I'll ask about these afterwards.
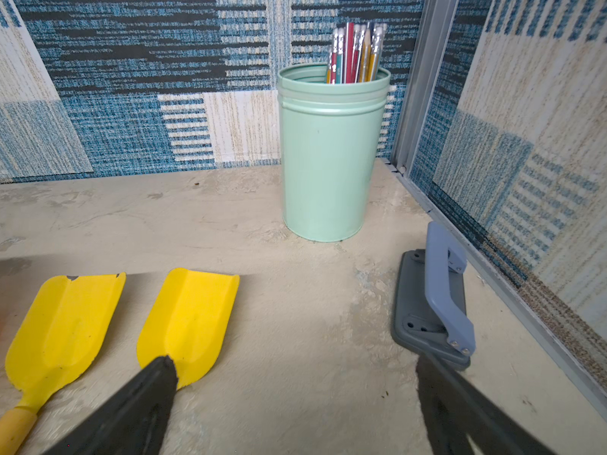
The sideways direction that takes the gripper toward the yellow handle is left.
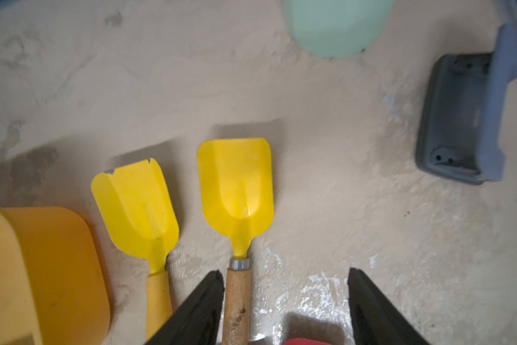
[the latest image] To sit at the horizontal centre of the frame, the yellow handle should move right.
